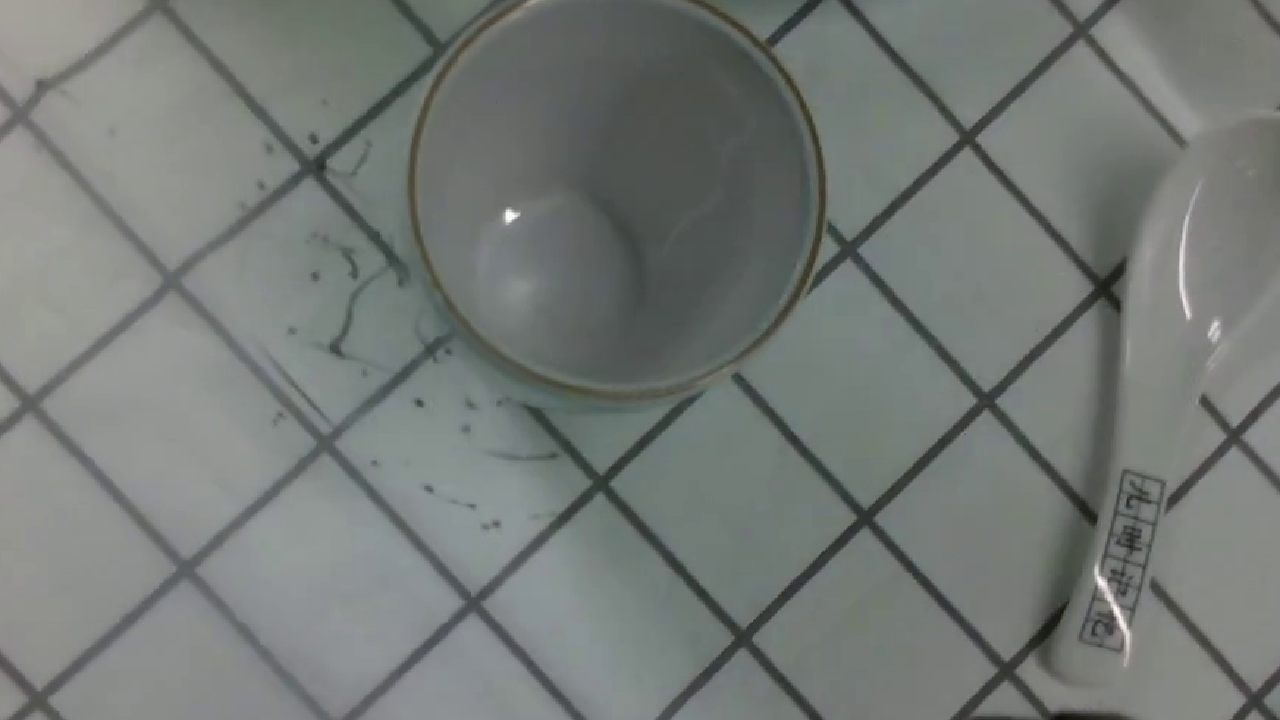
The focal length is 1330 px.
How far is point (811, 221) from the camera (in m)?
0.23
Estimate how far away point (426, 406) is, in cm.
29.6
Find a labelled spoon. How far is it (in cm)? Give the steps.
Location: (1236, 204)
Endpoints: (1042, 660), (1274, 115)
Apparent size = sqrt((1274 - 1042)^2 + (660 - 115)^2) = 592 px
Actual size ≈ 13.1 cm
Depth = focal length * actual size / apparent size = 1330 * 13.1 / 592 = 29.4 cm
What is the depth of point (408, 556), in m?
0.29
